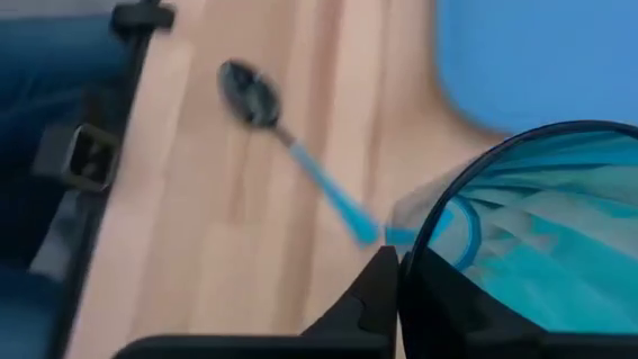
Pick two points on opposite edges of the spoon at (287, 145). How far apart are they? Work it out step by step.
True size ≈ 18.9 cm
Edge pixels: (225, 63), (364, 246)
Apparent size = √((364 − 225)² + (246 − 63)²) = 230 px
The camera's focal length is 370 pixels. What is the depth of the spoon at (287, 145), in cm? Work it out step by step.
Distance = focal length × true size ÷ apparent size = 370 × 18.9 ÷ 230 = 30.4 cm
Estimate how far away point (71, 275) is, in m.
0.29
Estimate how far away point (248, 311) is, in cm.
28.8
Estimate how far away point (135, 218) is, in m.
0.30
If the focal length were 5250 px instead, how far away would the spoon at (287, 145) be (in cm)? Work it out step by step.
Distance = focal length × true size ÷ apparent size = 5250 × 18.9 ÷ 230 = 431.4 cm
